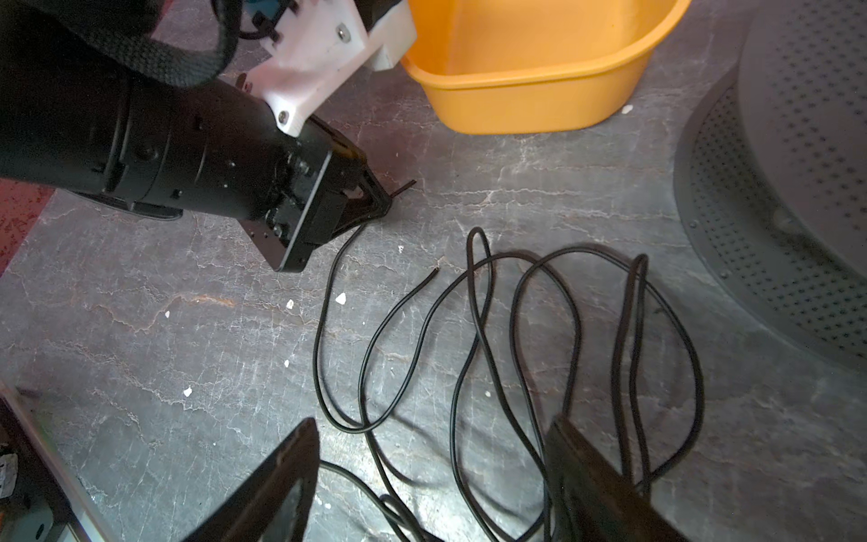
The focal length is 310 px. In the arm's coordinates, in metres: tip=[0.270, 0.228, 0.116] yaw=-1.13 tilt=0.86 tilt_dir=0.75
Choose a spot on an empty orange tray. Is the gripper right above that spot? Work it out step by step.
Empty orange tray: pixel (515, 102)
Spot straight below the gripper: (481, 407)
Gap right in the picture: about 0.041 m
Gap up in the picture: about 0.166 m
Picture right, in the arm's axes = (cos(yaw), sin(yaw)) = (cos(-1.13), sin(-1.13)) = (0.427, -0.904)
Picture up, in the arm's axes = (-sin(yaw), cos(yaw)) = (0.904, 0.427)
Move = gap right * picture right + gap up * picture up = 0.041 * (0.427, -0.904) + 0.166 * (0.904, 0.427) = (0.168, 0.034) m
Target = tip + move = (0.270, 0.228) + (0.168, 0.034) = (0.438, 0.262) m
Length of the move = sqrt(0.168^2 + 0.034^2) = 0.171 m
Lined up (within 0.02 m)? 0.171 >= 0.02, so no
